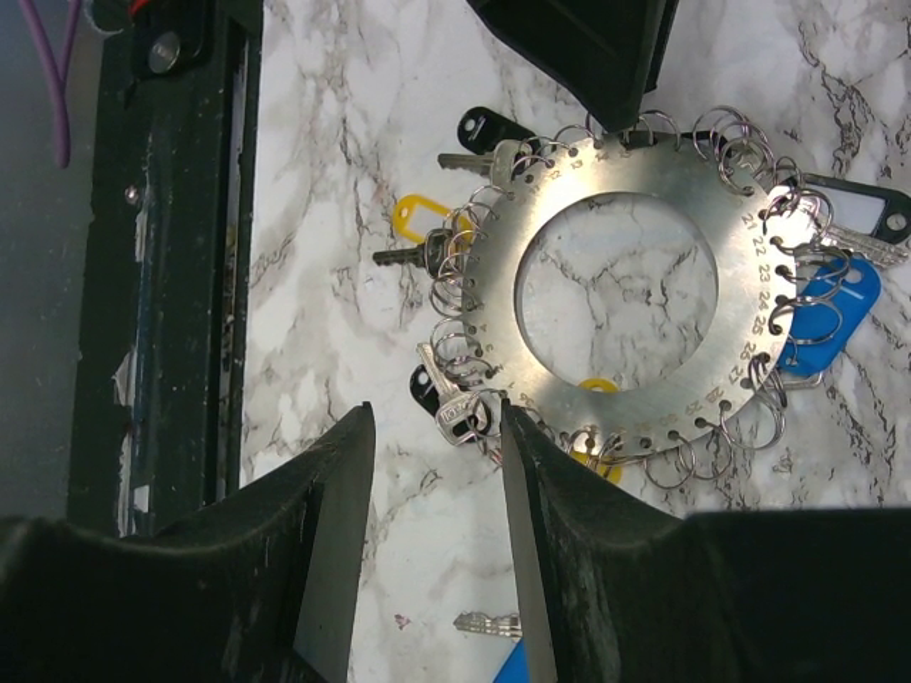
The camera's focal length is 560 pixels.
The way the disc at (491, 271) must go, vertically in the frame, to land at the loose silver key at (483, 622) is down.
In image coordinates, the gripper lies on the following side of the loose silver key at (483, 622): left.
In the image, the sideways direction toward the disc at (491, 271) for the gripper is right.
